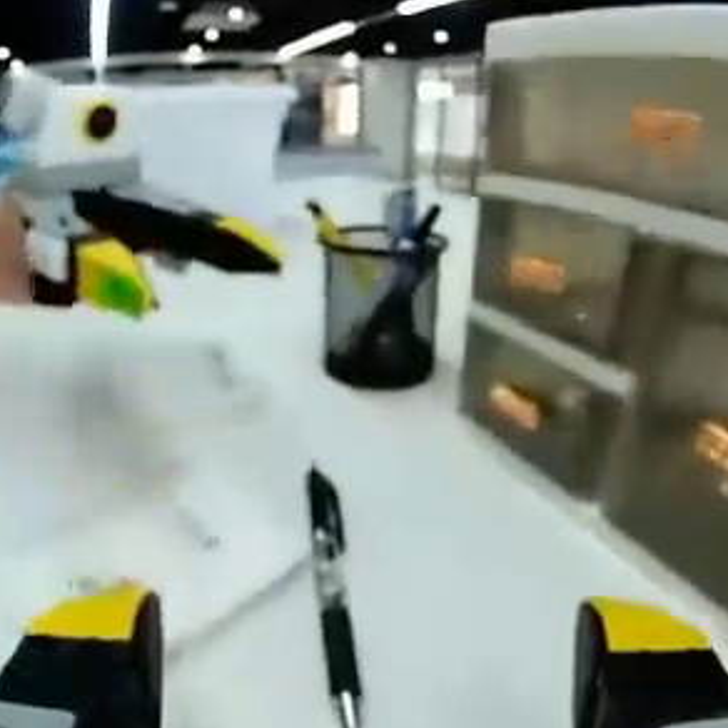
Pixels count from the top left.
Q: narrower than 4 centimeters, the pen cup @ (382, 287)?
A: no
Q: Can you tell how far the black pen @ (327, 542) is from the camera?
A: 20.6 centimeters or so.
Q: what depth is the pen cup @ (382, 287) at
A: I'd estimate 32.8 centimeters.
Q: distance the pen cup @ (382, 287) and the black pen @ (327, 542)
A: Around 17.2 centimeters, point to point.
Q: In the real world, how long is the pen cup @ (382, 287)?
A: Around 11.4 centimeters long.
